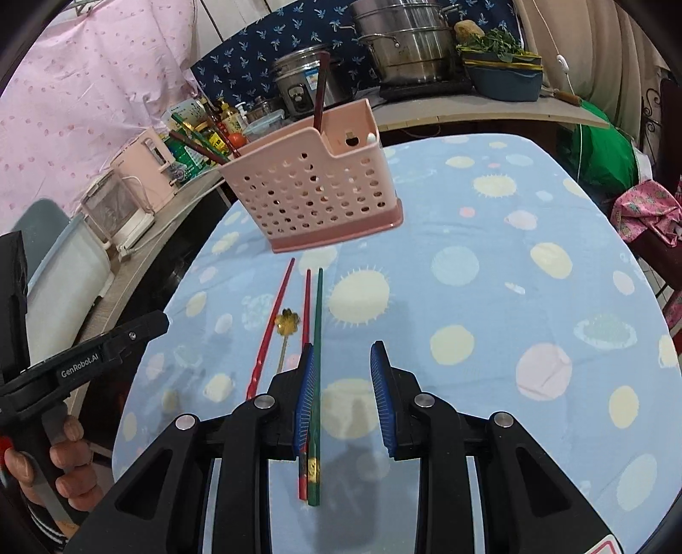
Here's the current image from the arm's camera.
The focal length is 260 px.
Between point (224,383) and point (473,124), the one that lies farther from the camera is point (473,124).
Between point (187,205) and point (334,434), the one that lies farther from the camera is point (187,205).
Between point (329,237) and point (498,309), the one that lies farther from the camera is point (329,237).
